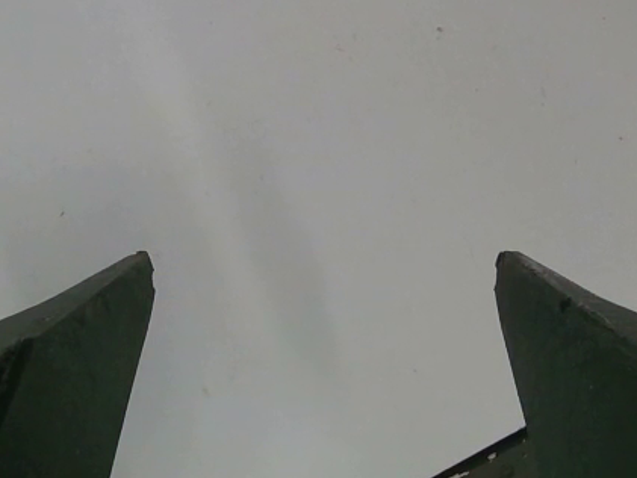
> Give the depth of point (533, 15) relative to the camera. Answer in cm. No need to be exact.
39 cm
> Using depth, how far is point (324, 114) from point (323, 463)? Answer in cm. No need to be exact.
20 cm
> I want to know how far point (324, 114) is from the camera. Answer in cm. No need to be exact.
36 cm
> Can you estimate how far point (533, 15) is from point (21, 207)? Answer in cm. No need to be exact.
34 cm
